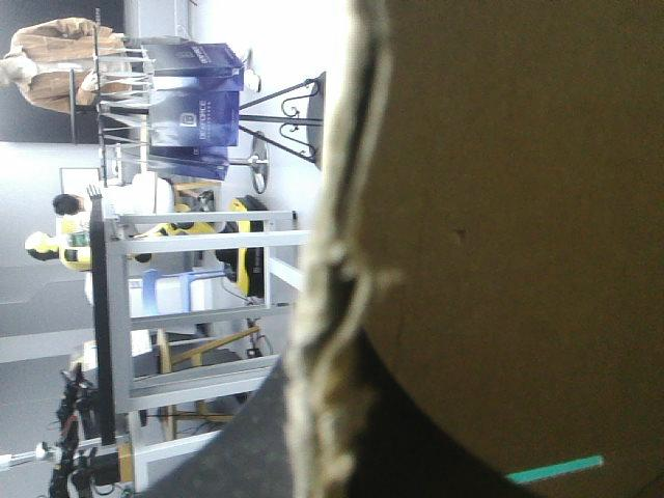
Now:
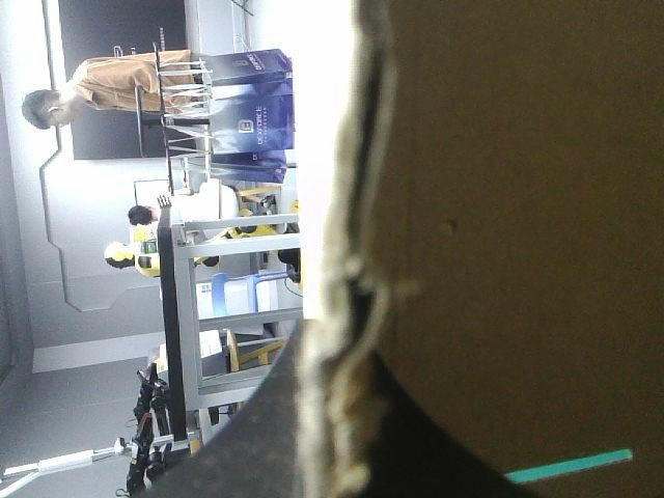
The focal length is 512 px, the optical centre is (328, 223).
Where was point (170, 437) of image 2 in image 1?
[97, 441]
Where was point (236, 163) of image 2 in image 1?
[175, 157]
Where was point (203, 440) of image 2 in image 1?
[133, 444]
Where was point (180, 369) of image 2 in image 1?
[109, 370]
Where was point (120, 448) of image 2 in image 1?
[42, 453]
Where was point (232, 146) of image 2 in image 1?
[173, 139]
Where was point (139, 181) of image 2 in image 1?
[66, 167]
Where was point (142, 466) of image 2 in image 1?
[66, 471]
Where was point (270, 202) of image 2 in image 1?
[208, 198]
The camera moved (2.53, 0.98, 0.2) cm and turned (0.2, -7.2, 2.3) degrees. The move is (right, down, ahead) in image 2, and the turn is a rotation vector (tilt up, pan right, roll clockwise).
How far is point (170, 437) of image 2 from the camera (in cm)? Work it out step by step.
Same point in image 1: (97, 441)
Lens distortion: small
With the camera's turn undone = (97, 441) rotated by (-0.2, 7.2, -2.3) degrees = (179, 441)
Parallax in x = 179 - 170 = 9 px, too small to triangulate
Estimated depth ≈ 156.9 cm
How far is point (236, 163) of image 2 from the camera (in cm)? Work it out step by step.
Same point in image 1: (175, 157)
Lens distortion: small
With the camera's turn undone = (175, 157) rotated by (-0.2, 7.2, -2.3) degrees = (241, 165)
Parallax in x = 241 - 236 = 5 px, too small to triangulate
Estimated depth ≈ 224.5 cm
